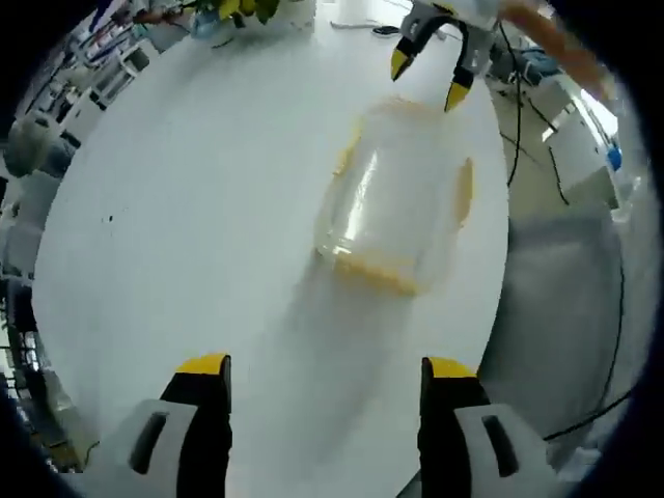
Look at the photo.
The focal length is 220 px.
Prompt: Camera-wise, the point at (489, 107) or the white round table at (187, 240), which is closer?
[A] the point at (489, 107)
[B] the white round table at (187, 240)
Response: [B]

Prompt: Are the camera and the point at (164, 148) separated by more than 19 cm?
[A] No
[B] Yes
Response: [B]

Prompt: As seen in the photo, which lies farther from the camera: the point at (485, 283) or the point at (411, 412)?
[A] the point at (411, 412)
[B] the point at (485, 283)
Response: [B]

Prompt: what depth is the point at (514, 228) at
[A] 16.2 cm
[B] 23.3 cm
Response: [B]

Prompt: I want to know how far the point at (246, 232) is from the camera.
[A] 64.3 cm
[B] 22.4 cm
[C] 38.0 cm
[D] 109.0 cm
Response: [B]

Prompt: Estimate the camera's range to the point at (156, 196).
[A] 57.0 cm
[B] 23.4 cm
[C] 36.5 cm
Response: [B]

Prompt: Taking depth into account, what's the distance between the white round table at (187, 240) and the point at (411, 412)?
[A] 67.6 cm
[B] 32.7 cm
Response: [B]

